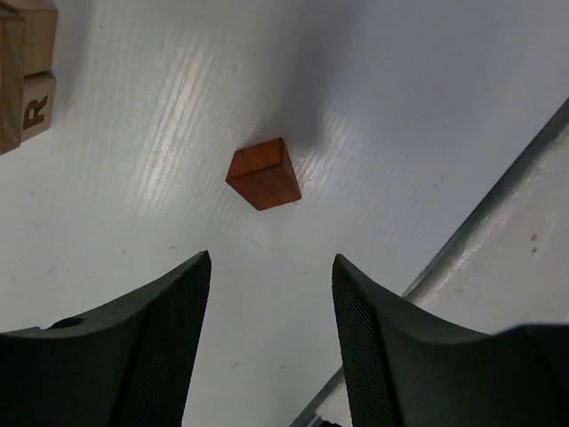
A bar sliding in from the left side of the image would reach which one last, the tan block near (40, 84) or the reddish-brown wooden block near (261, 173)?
The reddish-brown wooden block.
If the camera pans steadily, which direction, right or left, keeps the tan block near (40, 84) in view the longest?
Left.
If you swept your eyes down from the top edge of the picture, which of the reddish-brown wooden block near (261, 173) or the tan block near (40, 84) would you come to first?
The tan block.
